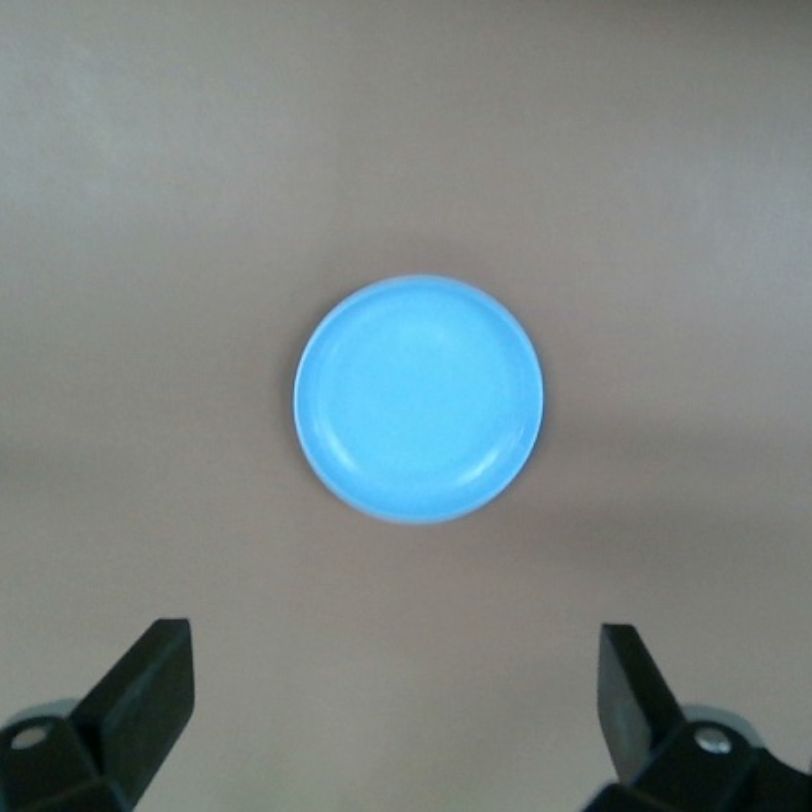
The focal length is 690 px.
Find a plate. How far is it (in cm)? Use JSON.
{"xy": [418, 384], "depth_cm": 56.0}
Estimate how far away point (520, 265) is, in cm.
55.6
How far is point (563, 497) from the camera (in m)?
0.593
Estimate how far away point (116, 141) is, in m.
0.517
